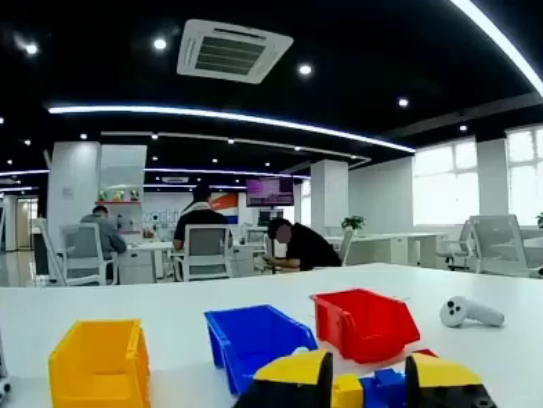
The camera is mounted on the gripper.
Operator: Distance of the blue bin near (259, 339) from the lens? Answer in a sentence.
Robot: The z-distance from the camera to the blue bin near (259, 339) is 43.3 cm.
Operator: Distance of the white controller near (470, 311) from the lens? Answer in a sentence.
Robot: The z-distance from the camera to the white controller near (470, 311) is 43.3 cm.
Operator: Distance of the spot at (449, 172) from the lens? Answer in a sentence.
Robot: The z-distance from the camera to the spot at (449, 172) is 450.5 cm.
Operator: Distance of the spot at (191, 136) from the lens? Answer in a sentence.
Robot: The z-distance from the camera to the spot at (191, 136) is 503.6 cm.
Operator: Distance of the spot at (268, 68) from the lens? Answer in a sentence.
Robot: The z-distance from the camera to the spot at (268, 68) is 266.2 cm.
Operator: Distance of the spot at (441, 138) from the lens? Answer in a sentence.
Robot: The z-distance from the camera to the spot at (441, 138) is 457.8 cm.
